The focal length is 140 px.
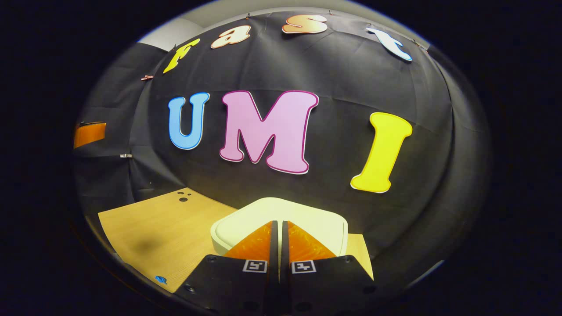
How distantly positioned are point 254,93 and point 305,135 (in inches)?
9.57

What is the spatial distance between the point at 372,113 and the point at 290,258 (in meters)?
0.437

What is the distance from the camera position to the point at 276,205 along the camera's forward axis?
301 millimetres

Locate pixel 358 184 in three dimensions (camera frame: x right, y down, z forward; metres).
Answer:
(0.253, 0.081, 0.410)

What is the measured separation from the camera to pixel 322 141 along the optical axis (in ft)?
1.332

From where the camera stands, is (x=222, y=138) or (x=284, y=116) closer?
(x=284, y=116)

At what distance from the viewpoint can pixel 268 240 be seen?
10.2 cm

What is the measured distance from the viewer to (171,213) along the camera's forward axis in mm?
502

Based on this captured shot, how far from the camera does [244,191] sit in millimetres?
576

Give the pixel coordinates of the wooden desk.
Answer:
(162,232)

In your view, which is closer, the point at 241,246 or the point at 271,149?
the point at 241,246

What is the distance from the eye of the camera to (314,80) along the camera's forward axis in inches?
14.02

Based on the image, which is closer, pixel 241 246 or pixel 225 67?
pixel 241 246

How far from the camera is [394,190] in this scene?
1.228ft

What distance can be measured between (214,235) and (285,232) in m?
0.120

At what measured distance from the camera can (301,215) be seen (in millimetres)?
268

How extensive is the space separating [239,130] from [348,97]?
385 millimetres

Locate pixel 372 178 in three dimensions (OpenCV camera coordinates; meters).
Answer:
(0.298, 0.060, 0.387)
